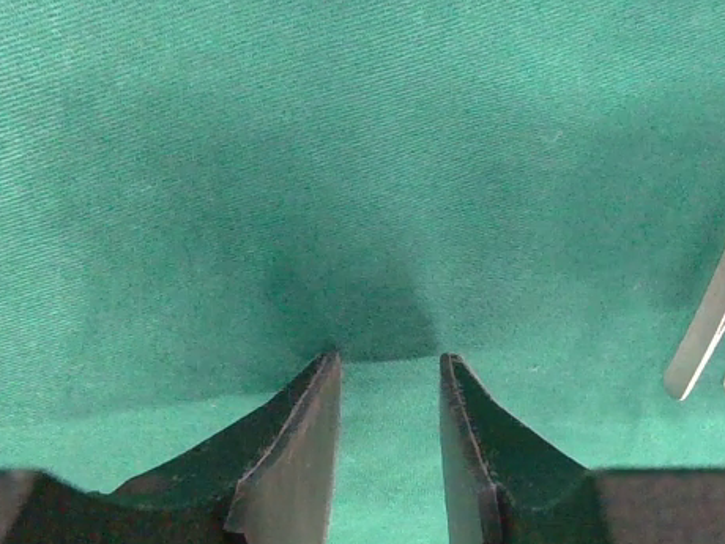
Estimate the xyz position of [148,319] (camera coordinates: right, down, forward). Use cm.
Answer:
(-4.4, 1.0, 13.3)

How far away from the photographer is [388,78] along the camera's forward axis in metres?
0.114

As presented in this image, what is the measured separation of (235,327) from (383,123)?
0.055 meters

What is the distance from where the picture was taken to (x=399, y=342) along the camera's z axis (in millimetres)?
150

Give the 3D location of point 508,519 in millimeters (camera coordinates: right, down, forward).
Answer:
(10, 17, 41)

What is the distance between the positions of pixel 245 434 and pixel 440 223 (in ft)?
0.204

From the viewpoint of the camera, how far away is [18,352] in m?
0.131

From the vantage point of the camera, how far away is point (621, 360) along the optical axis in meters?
0.170

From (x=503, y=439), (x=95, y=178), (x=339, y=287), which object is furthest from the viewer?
(x=339, y=287)

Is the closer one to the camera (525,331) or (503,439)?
(503,439)

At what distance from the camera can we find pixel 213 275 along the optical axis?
0.130 metres

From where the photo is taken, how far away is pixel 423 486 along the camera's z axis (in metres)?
0.183

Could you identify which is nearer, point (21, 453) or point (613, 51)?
point (613, 51)

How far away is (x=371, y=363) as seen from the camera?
15.2 centimetres

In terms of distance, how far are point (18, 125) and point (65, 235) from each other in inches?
0.84

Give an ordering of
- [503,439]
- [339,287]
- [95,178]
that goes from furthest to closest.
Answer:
[339,287], [95,178], [503,439]

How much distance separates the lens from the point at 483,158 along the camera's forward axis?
12.6cm

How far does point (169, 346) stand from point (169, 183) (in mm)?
39

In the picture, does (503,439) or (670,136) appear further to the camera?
(670,136)

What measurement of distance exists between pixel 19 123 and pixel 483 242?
3.58 inches

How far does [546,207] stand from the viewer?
0.136 metres

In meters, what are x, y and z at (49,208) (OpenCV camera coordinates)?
(-0.056, -0.011, 0.116)

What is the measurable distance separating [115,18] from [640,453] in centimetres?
19.3
